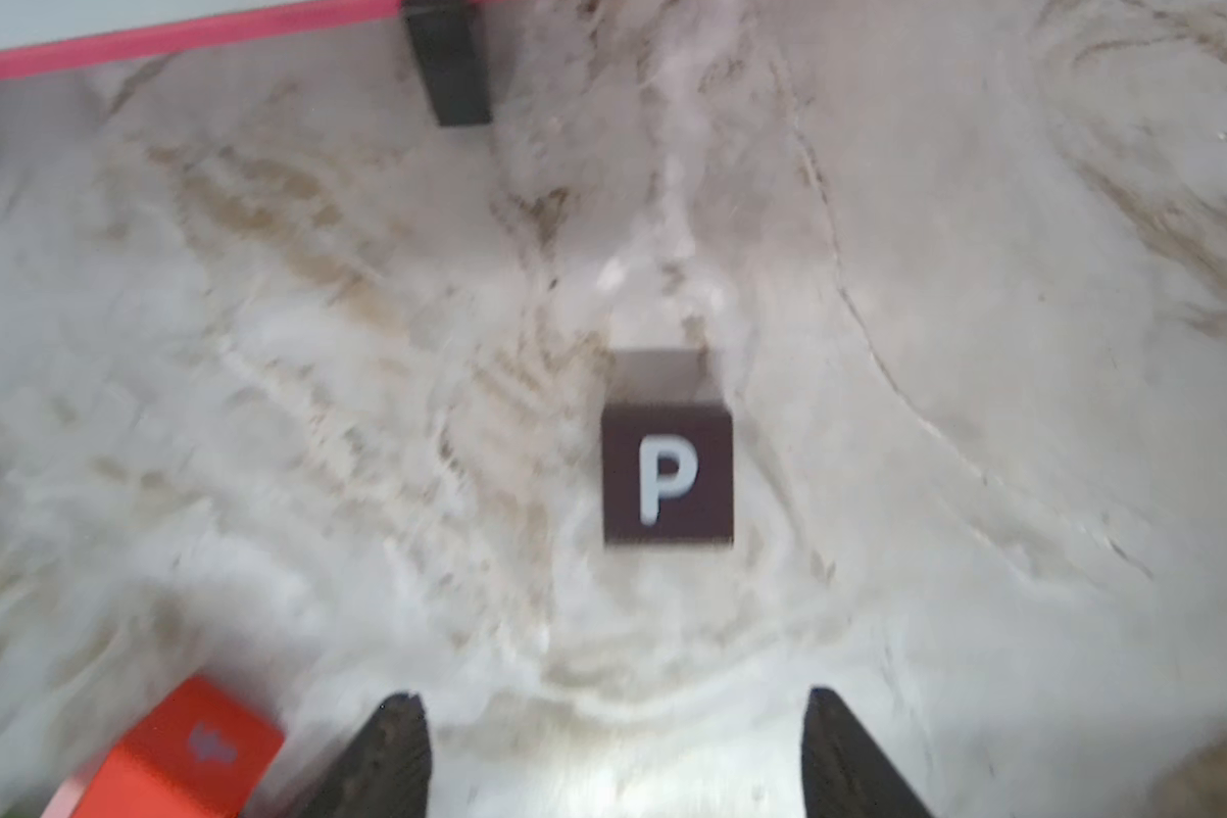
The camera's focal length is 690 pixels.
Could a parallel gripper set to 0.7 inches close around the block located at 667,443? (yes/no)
no
